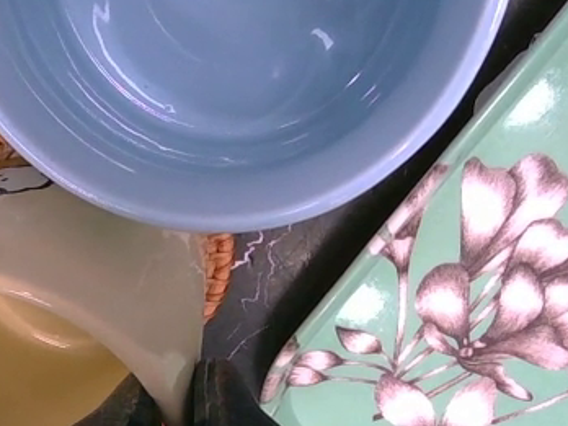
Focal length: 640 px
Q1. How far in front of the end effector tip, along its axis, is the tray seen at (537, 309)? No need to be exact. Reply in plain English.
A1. I'd say 2 inches.

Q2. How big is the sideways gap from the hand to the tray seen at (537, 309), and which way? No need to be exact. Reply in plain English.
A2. My estimate is 5 inches right.

